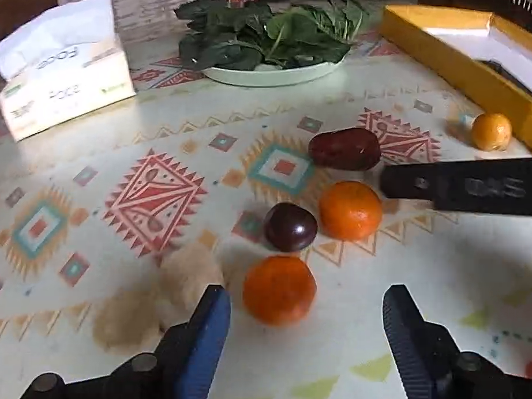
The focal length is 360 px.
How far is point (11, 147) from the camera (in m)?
0.27
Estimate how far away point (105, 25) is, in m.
0.28
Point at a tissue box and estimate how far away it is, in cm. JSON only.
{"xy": [82, 78], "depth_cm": 27.0}
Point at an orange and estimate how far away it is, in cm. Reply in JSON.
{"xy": [348, 205], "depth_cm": 18.6}
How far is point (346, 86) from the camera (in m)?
0.34
